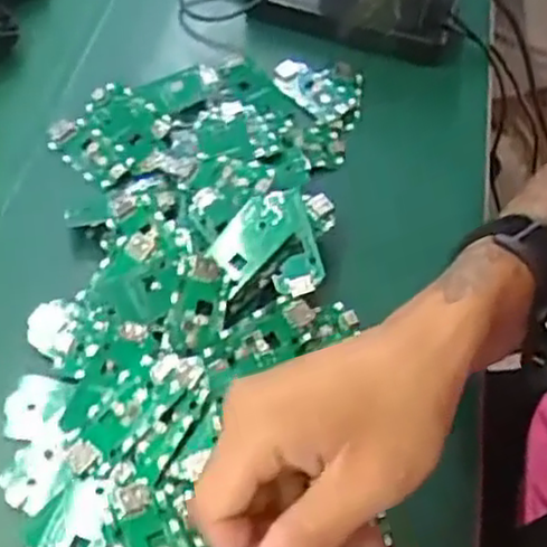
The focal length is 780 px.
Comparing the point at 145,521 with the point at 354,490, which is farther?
the point at 145,521

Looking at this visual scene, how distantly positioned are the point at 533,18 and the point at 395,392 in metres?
0.698

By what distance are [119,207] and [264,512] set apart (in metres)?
0.214

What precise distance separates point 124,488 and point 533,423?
0.303 m

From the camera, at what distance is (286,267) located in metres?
0.442

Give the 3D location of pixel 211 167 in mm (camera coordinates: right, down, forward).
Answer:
(-37, -65, 475)

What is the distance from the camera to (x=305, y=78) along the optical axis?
55.0cm

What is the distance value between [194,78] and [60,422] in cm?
25.4

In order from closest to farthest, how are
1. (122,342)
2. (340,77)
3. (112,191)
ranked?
1. (122,342)
2. (112,191)
3. (340,77)

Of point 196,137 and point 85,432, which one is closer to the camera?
point 85,432

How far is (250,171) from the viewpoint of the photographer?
0.467m

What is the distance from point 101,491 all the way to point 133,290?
10.7 cm

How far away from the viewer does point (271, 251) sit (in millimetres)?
438

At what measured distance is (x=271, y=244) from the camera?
1.440 feet

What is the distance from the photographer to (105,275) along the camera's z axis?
17.18 inches

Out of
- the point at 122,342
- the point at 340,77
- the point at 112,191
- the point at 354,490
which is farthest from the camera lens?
the point at 340,77

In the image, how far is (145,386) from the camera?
0.397 m

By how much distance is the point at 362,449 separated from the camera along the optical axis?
11.22 inches

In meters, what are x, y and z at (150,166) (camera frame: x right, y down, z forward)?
(-0.078, -0.068, 0.498)

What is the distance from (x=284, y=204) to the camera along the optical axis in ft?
1.474

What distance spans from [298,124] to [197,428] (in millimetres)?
230

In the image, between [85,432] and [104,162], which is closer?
[85,432]

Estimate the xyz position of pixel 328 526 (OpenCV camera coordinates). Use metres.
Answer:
(0.019, 0.089, 0.281)
